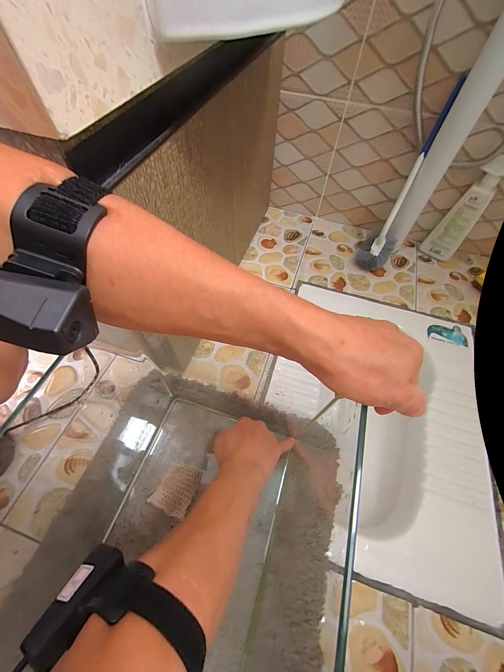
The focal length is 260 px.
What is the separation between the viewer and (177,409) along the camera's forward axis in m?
0.477

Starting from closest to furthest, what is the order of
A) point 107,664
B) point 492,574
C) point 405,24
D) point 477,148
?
1. point 107,664
2. point 492,574
3. point 405,24
4. point 477,148

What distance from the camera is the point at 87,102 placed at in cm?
15.9

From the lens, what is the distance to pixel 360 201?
72.3cm

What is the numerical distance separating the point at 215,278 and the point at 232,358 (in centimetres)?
39.2

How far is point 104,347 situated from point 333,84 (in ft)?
2.368

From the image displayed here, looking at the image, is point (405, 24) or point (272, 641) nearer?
point (272, 641)

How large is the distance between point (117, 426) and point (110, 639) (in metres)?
0.342

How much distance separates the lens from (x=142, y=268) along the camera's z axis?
0.154 metres

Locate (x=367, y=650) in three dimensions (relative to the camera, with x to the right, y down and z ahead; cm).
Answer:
(15.2, 41.2, 34.2)

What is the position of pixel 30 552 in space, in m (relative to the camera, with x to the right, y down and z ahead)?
(-0.318, 0.310, 0.374)

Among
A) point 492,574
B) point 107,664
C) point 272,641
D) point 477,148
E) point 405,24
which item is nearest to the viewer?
point 107,664

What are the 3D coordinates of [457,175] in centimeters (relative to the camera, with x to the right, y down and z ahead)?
(46.9, -36.8, 59.7)

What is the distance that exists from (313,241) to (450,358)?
17.58 inches

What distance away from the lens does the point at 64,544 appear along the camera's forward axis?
36.7 centimetres

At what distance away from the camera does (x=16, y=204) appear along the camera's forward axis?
0.430ft

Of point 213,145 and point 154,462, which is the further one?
point 154,462

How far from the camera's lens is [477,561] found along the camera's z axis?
0.399m

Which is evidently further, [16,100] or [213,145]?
[213,145]

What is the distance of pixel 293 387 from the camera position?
52.4cm

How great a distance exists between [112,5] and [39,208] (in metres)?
0.139

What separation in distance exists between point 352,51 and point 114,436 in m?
0.839

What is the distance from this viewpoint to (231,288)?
0.538 ft
